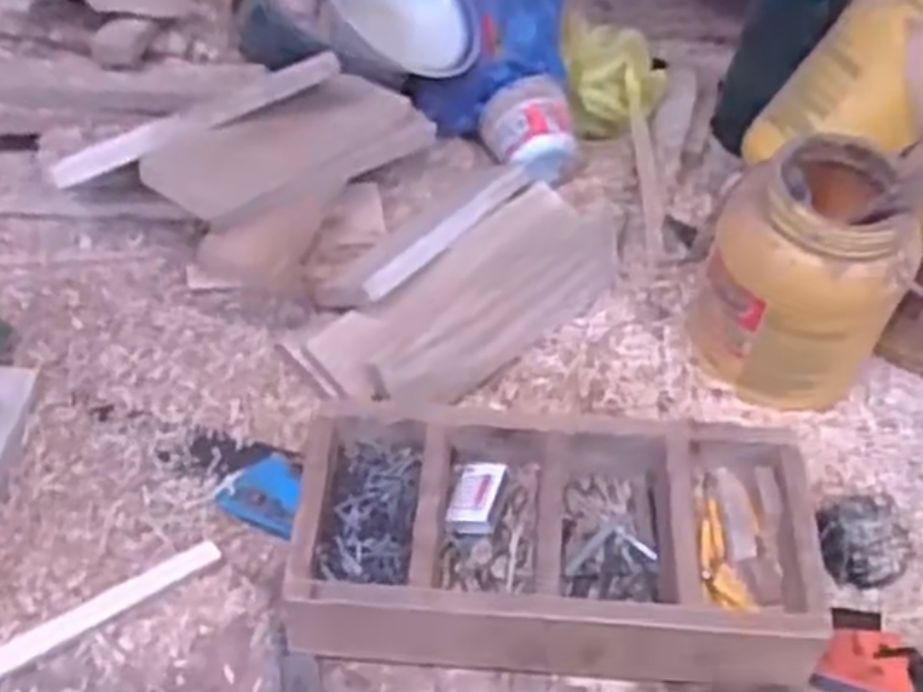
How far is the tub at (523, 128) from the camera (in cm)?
107.1
